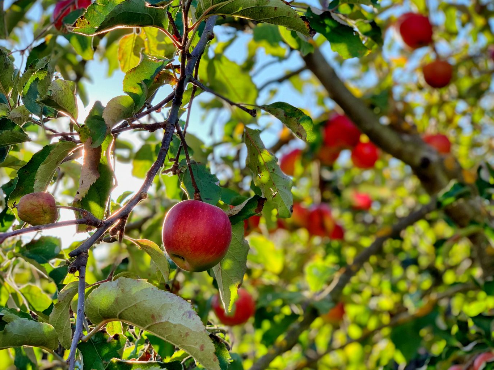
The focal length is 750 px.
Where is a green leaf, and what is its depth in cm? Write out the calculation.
Location: (153, 316)
Edges: (96, 288), (214, 347)
Apparent size = sqrt((214 - 96)**2 + (347 - 288)**2) = 132 px
Real size ~ 12.0 cm
Distance = focal length * real size / apparent size = 750 * 12.0 / 132 = 68.2 cm
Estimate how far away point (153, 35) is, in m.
1.01
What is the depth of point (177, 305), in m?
0.68
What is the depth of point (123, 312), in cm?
69.4
